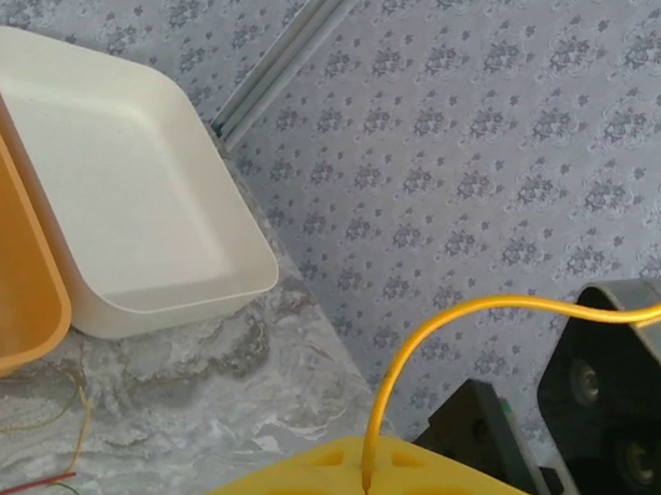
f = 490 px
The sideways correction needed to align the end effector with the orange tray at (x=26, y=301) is 29.7cm to the left.
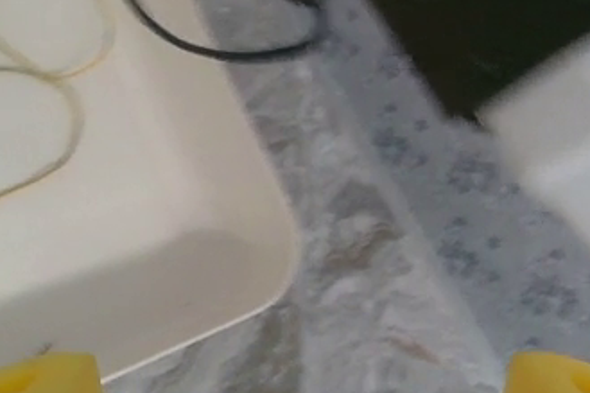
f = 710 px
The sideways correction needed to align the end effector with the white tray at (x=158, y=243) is 8.8cm to the left.
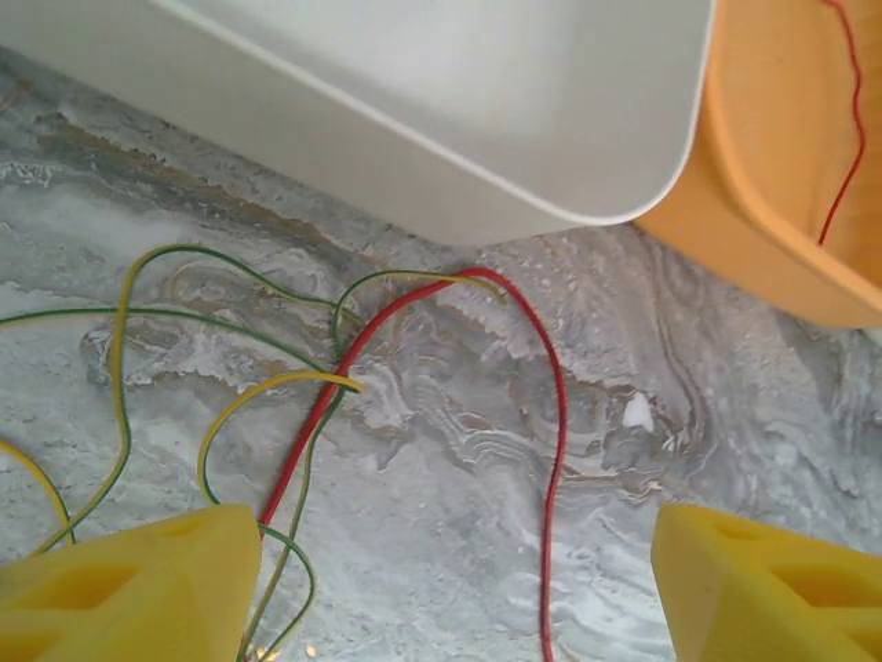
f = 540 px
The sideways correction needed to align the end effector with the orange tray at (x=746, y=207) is 10.5cm to the right.
